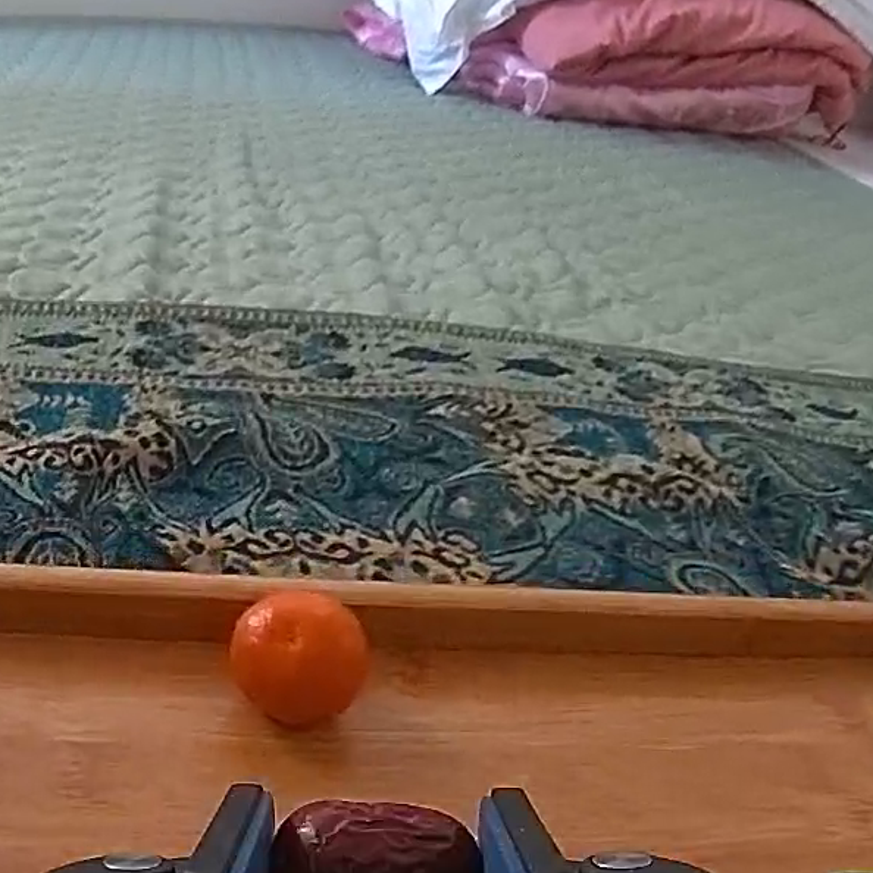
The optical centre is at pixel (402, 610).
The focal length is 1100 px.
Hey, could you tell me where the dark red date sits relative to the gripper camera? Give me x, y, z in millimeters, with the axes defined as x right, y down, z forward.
(-1, 39, 129)
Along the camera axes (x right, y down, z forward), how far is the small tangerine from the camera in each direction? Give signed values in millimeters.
(-21, 27, 273)
